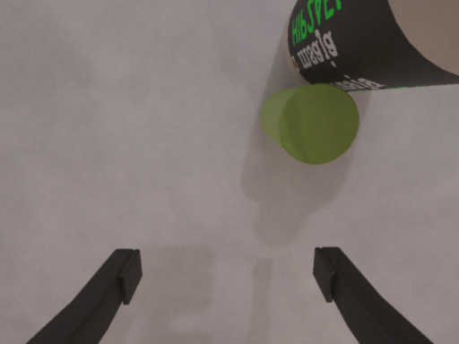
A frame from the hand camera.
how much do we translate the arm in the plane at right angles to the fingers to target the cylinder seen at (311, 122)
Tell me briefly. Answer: 3.5 centimetres to the right and 5.7 centimetres up, roughly.
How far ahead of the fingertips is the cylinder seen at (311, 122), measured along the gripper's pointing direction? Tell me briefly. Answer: 1.4 centimetres.
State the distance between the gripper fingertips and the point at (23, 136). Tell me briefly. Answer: My estimate: 17.0 centimetres.
